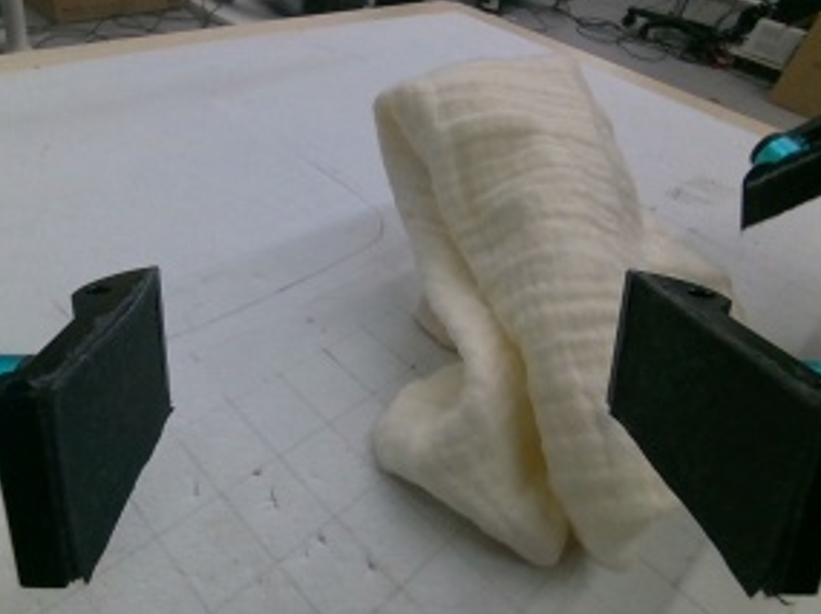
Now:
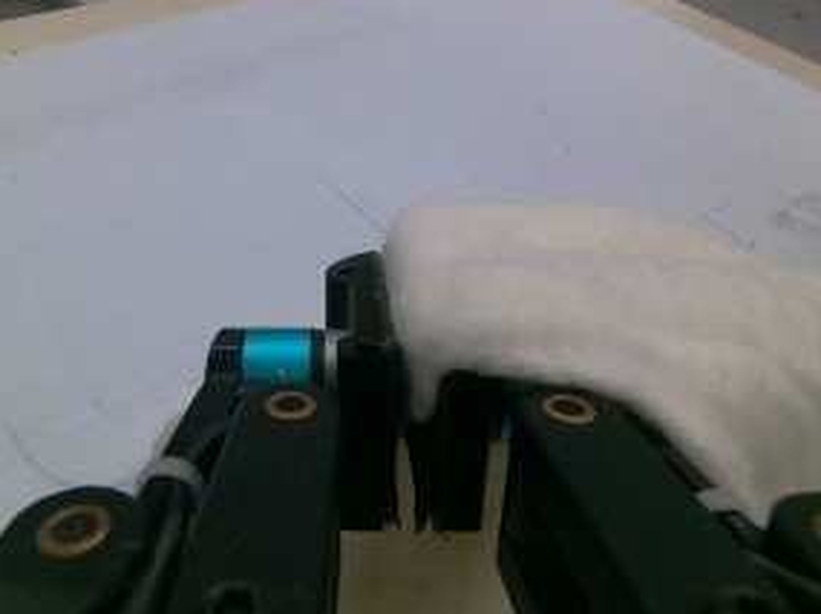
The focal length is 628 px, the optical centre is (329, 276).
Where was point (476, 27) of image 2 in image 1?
[424, 62]
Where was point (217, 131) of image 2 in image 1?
[212, 123]
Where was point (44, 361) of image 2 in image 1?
[82, 265]
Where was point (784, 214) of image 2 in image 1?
[679, 190]
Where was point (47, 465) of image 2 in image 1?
hidden
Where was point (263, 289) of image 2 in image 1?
[258, 225]
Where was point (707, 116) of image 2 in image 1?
[616, 126]
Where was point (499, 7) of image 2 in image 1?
[443, 49]
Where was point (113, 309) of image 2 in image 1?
[136, 234]
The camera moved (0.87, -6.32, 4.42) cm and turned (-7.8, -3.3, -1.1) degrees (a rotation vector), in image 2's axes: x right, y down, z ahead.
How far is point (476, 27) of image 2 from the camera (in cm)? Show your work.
Same point in image 1: (424, 62)
Lens distortion: small
Corrected for the turn = (424, 62) rotated by (7.8, 3.3, 1.1) degrees = (473, -39)
Shift in y = -39 − 27 = -66 px
Pixels from centre = -39 − 276 = -315 px
Depth = (focal length × move down − pixels from centre × move ahead) ÷ shift = (628 × (-6.32) − (-315) × 4.42) ÷ (-66) = (-3968.96 − (-1392.3)) ÷ (-66) = -2576.66 ÷ (-66) = 39.0 cm
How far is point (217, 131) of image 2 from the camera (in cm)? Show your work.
Same point in image 1: (212, 123)
Lens distortion: small
Corrected for the turn = (212, 123) rotated by (7.8, 3.3, 1.1) degrees = (249, 29)
Shift in y = 29 − 131 = -102 px
Pixels from centre = 29 − 276 = -247 px
Depth = (focal length × move down − pixels from centre × move ahead) ÷ shift = (628 × (-6.32) − (-247) × 4.42) ÷ (-102) = (-3968.96 − (-1091.74)) ÷ (-102) = -2877.22 ÷ (-102) = 28.2 cm
